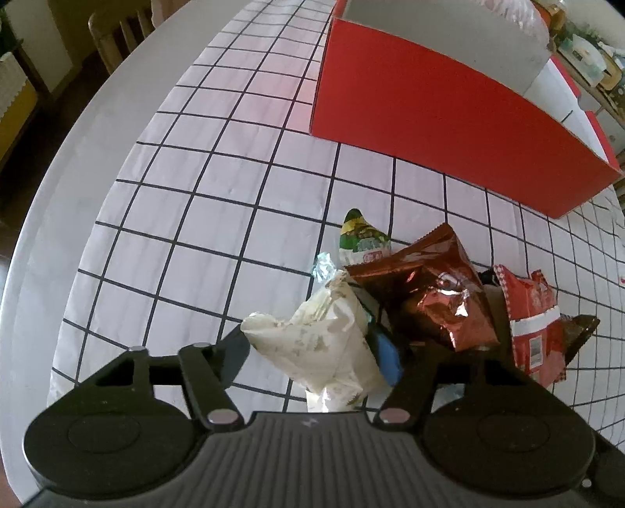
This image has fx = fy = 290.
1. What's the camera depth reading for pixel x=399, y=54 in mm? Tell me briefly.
Pixel x=399, y=54 sits about 129 millimetres away.
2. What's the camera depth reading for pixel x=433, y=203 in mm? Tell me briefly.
Pixel x=433, y=203 sits about 215 millimetres away.
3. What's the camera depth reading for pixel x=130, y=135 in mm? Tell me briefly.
Pixel x=130, y=135 sits about 205 millimetres away.
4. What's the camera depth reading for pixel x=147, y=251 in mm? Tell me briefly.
Pixel x=147, y=251 sits about 176 millimetres away.
